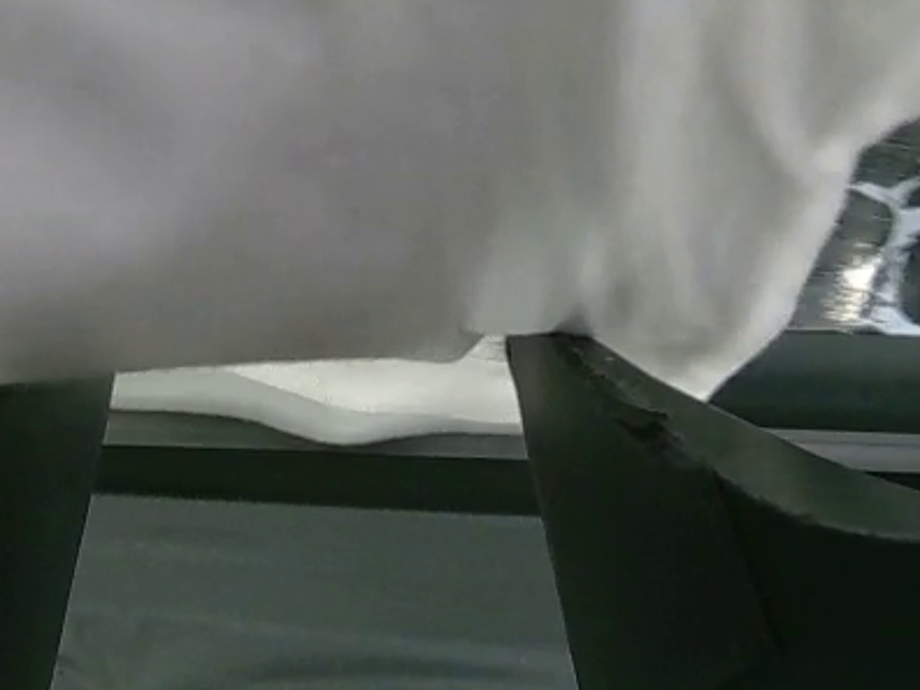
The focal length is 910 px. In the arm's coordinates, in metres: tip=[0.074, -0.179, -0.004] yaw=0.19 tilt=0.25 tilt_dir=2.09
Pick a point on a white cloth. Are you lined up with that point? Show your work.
White cloth: pixel (61, 12)
Going straight down, the gripper lands at: (314, 334)
Error right in the image ≈ -0.027 m
Error up in the image ≈ 0.062 m
Image right, in the arm's axes = (cos(yaw), sin(yaw)) = (cos(0.19), sin(0.19)) = (0.982, 0.189)
Image up, in the arm's axes = (-sin(yaw), cos(yaw)) = (-0.189, 0.982)
Move = error right × image right + error up × image up = -0.027 × (0.982, 0.189) + 0.062 × (-0.189, 0.982) = (-0.038, 0.056) m
Target = tip + move = (0.074, -0.179) + (-0.038, 0.056) = (0.036, -0.123) m
Distance to move = √((-0.038)² + 0.056²) = 0.068 m
Lined up (within 0.02 m)? 0.068 ≥ 0.02, so no
